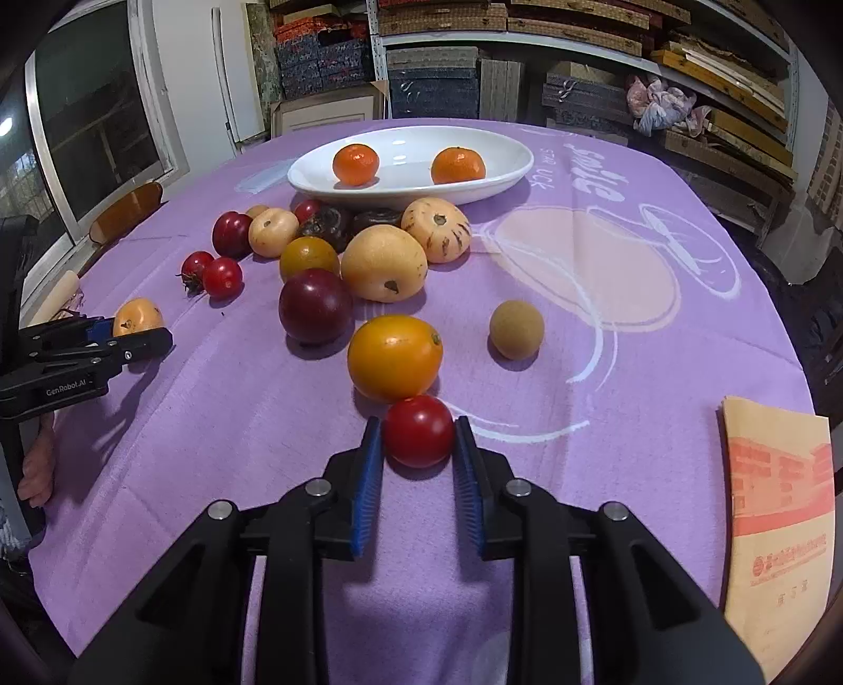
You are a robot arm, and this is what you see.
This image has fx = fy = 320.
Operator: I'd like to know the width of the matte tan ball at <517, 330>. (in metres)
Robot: ~0.028 m.
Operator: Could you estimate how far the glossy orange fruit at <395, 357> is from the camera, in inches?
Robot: ~4.9 in.
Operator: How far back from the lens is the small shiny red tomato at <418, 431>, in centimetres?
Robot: ~11.2 cm.
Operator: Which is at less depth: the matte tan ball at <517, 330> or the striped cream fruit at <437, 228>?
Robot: The matte tan ball.
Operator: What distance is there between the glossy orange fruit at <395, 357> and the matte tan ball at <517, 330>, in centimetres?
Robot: ~6.1 cm.
